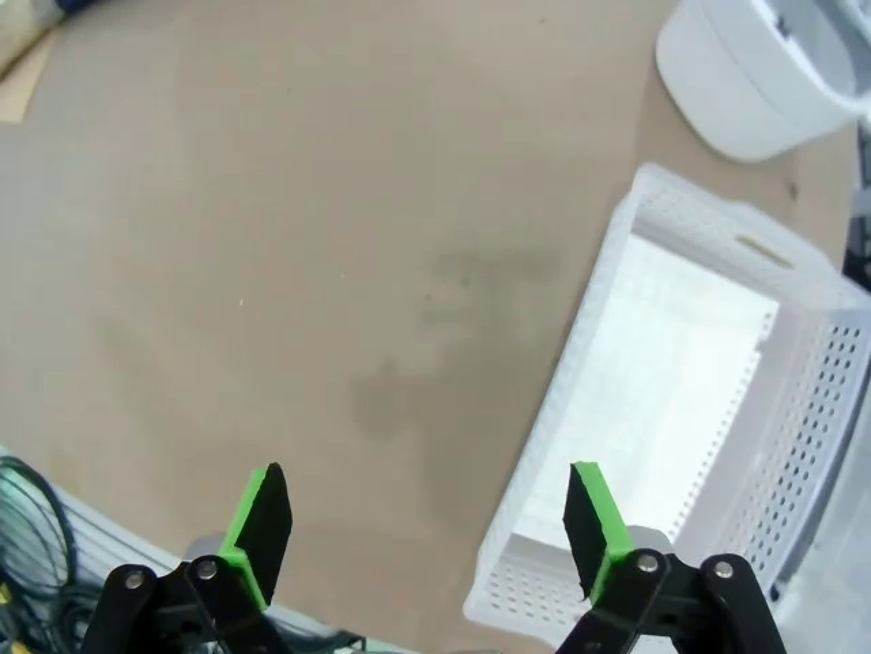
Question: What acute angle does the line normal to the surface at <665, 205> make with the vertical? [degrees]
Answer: 86°.

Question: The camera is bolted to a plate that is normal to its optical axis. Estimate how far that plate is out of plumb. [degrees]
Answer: 86°.

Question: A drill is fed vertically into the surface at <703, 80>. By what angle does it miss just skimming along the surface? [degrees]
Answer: 3°.

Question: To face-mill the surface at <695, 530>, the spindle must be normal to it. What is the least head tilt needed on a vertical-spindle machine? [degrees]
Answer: 2°.

